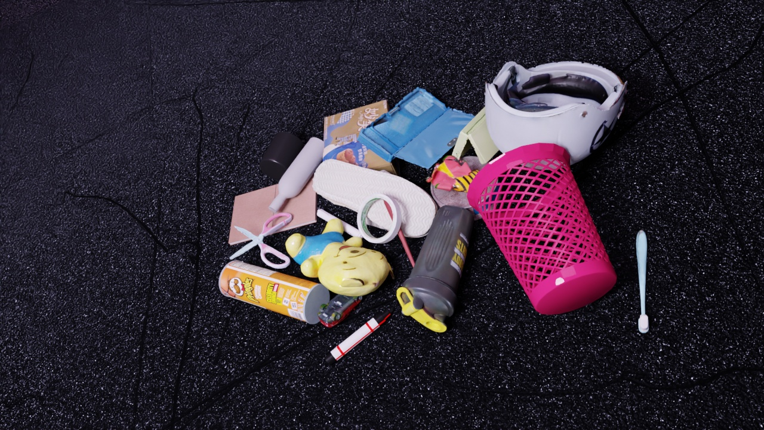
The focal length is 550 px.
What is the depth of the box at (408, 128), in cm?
115.1
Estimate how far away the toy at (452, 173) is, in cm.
103.0
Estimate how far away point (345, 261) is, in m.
0.970
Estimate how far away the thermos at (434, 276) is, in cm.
95.0
